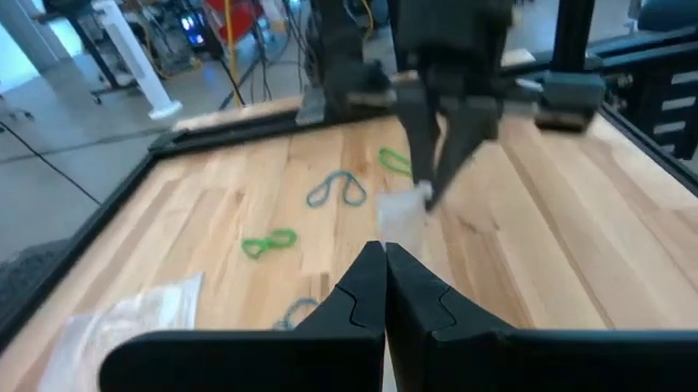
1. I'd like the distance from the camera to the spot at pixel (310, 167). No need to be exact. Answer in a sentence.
The distance from the camera to the spot at pixel (310, 167) is 21 inches.
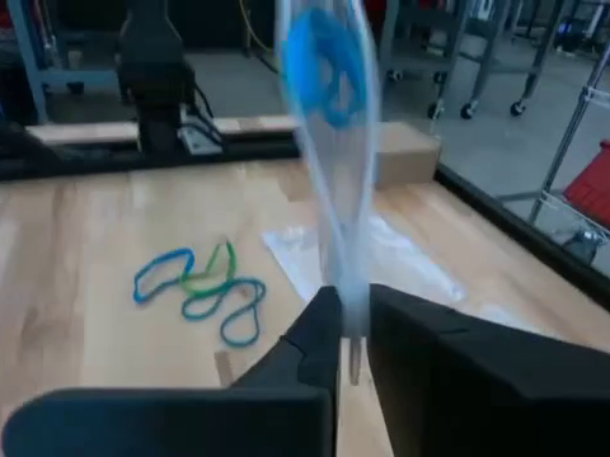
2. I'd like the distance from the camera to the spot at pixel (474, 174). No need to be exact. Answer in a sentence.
The distance from the camera to the spot at pixel (474, 174) is 97 inches.
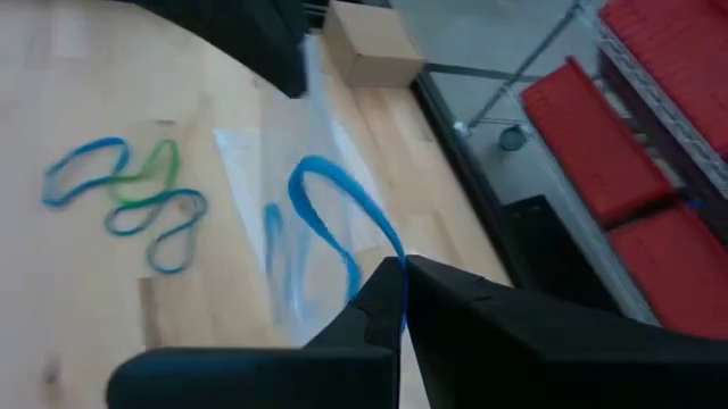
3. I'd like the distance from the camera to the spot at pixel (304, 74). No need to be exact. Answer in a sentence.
The distance from the camera to the spot at pixel (304, 74) is 5 inches.
